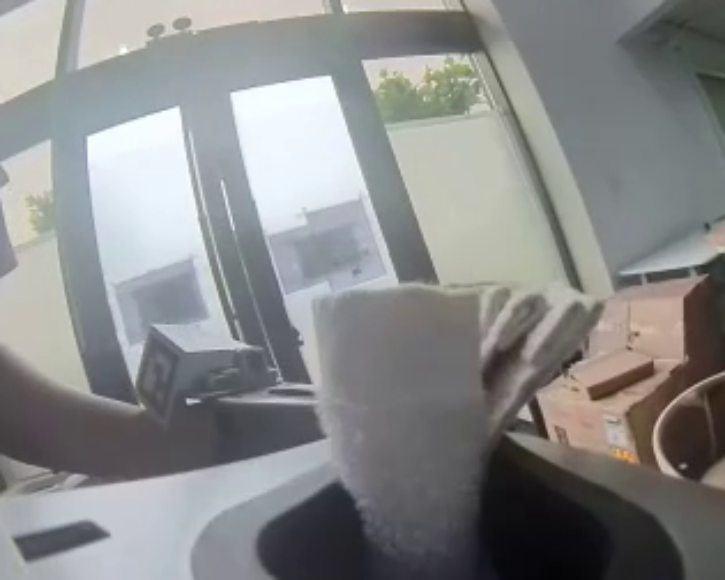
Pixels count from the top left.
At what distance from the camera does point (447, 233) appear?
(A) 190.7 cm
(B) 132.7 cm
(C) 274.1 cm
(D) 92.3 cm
A
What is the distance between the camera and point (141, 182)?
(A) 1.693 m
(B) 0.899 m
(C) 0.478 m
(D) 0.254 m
A
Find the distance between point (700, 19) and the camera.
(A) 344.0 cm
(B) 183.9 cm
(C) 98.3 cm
B
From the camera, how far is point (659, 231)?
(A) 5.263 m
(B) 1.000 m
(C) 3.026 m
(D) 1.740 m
D
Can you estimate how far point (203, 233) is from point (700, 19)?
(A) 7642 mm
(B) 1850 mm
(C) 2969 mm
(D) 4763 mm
D
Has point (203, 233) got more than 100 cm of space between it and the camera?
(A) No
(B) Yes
B
